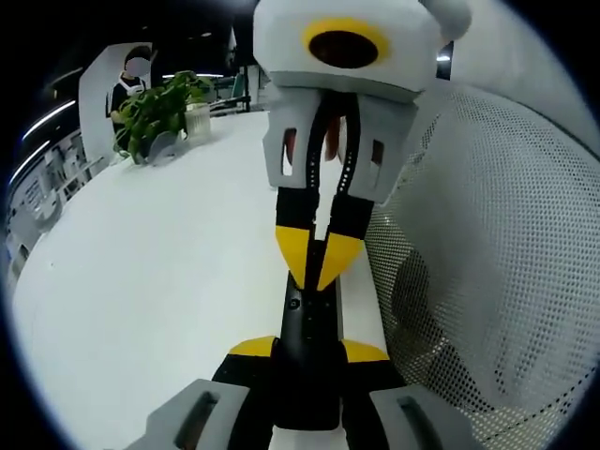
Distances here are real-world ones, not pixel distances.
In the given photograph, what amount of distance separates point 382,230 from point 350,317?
0.096m

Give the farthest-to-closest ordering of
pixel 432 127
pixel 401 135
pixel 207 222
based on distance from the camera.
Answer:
pixel 207 222
pixel 432 127
pixel 401 135

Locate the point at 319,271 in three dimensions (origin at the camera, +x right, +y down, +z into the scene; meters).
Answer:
(0.006, 0.023, 0.139)

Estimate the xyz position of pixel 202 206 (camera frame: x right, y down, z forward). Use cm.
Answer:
(-15.2, -4.5, 24.6)

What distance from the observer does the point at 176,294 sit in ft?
0.486

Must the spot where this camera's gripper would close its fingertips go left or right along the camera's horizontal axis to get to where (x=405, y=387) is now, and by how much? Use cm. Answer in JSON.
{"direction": "right", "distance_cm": 3.7}

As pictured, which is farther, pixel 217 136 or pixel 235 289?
pixel 217 136

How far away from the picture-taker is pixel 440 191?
13.2cm

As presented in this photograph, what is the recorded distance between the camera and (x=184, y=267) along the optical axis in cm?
17.1

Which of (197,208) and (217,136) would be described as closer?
(197,208)

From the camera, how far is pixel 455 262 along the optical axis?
111 millimetres

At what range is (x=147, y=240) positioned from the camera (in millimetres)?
194

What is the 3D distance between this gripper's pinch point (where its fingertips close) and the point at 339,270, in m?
0.038

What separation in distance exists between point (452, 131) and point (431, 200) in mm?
65

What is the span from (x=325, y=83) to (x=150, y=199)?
34.9cm

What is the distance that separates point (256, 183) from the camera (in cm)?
29.2

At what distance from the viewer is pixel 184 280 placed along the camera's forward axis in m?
0.160

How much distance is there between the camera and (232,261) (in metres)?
0.183

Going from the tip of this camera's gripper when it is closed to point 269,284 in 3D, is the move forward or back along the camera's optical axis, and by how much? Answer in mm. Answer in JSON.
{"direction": "forward", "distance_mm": 42}

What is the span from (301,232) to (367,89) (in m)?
0.091

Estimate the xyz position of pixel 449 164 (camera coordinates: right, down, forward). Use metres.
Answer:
(0.111, -0.059, 0.121)

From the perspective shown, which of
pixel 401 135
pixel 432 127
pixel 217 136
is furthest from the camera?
pixel 217 136

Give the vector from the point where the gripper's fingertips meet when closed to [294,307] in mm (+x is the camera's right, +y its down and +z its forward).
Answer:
(-9, 0, 15)

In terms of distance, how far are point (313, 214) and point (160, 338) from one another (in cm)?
16.2

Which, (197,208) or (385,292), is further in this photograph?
(197,208)

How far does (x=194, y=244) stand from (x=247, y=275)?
3.16 inches

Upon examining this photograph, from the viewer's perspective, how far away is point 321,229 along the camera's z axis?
224 millimetres
